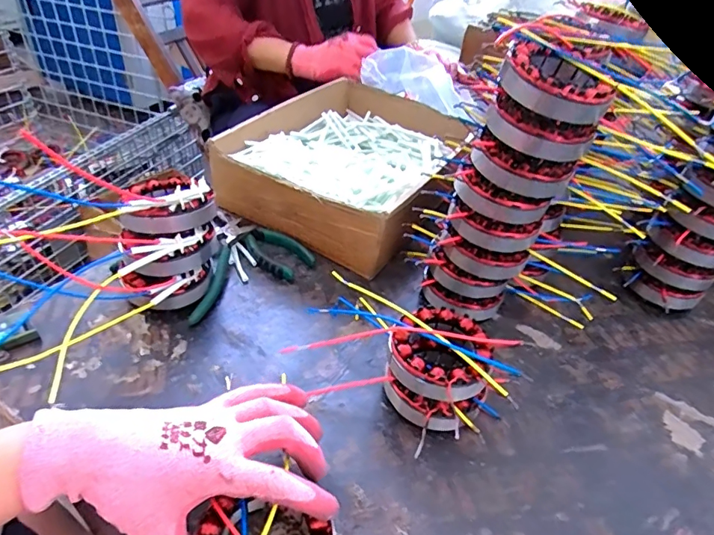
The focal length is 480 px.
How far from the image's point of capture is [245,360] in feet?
1.431

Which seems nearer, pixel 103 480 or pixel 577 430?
pixel 103 480

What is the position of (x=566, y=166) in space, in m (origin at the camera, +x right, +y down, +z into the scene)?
(0.170, -0.082, 0.390)

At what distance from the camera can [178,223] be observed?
42.8cm

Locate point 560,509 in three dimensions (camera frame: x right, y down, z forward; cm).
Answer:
(15.6, 18.5, 36.7)

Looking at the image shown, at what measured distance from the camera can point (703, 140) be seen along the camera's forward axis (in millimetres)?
475

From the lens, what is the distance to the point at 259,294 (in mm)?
504

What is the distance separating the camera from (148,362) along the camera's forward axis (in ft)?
1.394

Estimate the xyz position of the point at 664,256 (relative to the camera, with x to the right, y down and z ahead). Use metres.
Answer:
(0.341, -0.012, 0.532)

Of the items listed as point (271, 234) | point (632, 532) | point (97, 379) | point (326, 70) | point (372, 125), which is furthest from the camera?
point (326, 70)

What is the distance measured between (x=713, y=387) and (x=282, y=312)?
43.8cm

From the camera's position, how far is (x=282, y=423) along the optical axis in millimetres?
316

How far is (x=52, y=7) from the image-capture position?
1241 mm

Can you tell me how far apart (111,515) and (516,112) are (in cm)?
38.7

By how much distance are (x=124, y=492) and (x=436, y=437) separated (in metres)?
0.239

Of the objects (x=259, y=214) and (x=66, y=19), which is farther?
(x=66, y=19)

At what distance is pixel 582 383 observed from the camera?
18.29 inches

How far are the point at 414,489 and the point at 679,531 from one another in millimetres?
202

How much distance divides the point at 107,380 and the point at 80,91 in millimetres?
1345

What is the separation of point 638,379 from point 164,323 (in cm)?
46.8

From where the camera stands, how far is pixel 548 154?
1.247 feet

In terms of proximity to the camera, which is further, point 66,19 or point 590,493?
point 66,19

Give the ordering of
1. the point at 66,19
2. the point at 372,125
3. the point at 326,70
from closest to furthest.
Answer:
the point at 372,125
the point at 326,70
the point at 66,19
